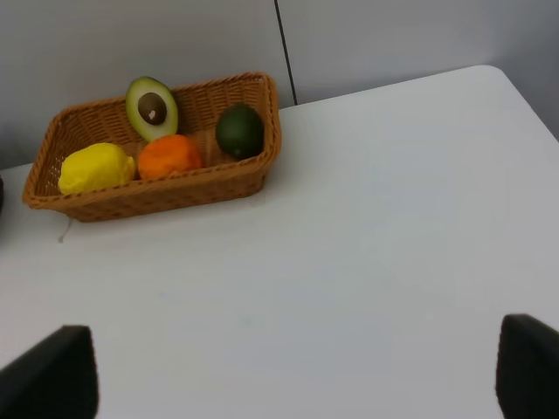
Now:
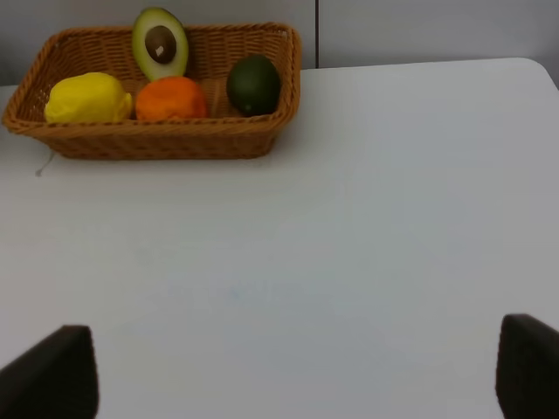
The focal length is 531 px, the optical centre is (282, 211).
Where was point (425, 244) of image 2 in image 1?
[413, 249]
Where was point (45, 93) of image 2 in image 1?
[57, 168]
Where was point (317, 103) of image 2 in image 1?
[300, 137]
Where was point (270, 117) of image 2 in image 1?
[257, 158]
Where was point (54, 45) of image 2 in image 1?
[58, 124]
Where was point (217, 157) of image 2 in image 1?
[217, 200]
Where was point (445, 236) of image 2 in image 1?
[429, 239]
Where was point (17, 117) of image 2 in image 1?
[35, 194]
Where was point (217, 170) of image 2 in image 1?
[218, 212]
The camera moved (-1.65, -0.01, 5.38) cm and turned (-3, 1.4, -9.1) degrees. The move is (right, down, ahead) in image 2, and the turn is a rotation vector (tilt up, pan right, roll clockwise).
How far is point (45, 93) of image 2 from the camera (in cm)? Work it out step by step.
Same point in image 1: (57, 168)
Lens distortion: small
Corrected for the turn = (57, 168) rotated by (3, -1.4, 9.1) degrees = (52, 103)
Disparity in y = 103 - 93 = 10 px
Pixels from centre = 103 - 211 = -108 px
Depth = (focal length * move down - pixels from centre * move ahead) / disparity = (531 * (-0.01) - (-108) * 5.38) / 10 = (-5.31 - (-581.04)) / 10 = 575.73 / 10 = 57.6 cm
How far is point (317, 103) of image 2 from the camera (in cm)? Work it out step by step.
Same point in image 1: (300, 137)
Lens distortion: small
Corrected for the turn = (300, 137) rotated by (3, -1.4, 9.1) degrees = (301, 111)
Disparity in x = 301 - 317 = -16 px
Pixels from centre = 301 - 282 = 19 px
Depth = (focal length * move right - pixels from centre * move ahead) / disparity = (531 * (-1.65) - 19 * 5.38) / (-16) = (-876.15 - 102.22) / (-16) = -978.37 / (-16) = 61.1 cm
